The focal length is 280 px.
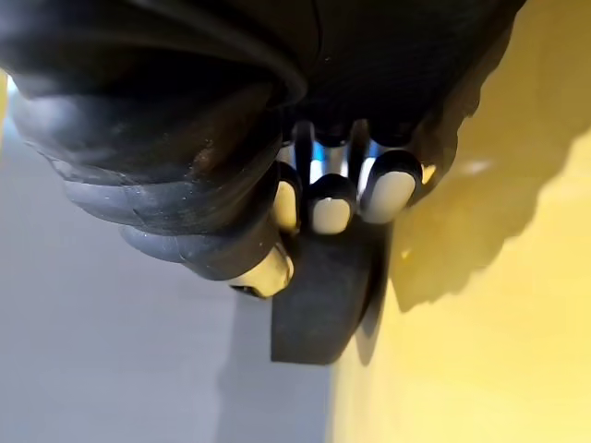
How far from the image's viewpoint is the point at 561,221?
2.94 inches

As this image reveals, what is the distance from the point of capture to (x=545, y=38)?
0.257 ft

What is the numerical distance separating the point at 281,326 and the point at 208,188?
13.4cm

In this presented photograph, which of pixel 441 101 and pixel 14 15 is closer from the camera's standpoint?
pixel 14 15

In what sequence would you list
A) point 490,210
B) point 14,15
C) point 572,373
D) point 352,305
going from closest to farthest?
point 14,15 → point 572,373 → point 490,210 → point 352,305

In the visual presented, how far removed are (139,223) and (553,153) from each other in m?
0.115

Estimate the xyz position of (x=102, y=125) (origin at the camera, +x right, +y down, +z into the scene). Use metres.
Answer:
(-0.033, -0.019, 0.049)

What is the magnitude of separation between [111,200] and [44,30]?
0.127ft

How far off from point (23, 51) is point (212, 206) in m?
0.041

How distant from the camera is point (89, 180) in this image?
6.1 centimetres

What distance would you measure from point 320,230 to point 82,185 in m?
0.090

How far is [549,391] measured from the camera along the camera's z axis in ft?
0.249

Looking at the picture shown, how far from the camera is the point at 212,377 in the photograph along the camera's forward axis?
0.560m

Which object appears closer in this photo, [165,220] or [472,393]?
[165,220]

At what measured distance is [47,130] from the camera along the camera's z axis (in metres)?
0.049

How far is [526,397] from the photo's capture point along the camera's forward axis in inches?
3.30

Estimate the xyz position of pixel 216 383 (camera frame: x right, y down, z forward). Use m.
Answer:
(-0.143, 0.301, 0.558)

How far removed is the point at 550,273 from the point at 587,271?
1.1cm

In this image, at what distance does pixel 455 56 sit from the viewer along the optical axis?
74 mm

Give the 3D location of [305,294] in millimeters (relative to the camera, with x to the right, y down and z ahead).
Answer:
(10, 36, 164)

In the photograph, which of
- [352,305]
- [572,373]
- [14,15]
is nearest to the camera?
[14,15]

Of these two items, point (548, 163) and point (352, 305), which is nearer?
point (548, 163)

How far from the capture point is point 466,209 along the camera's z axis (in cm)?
11.5
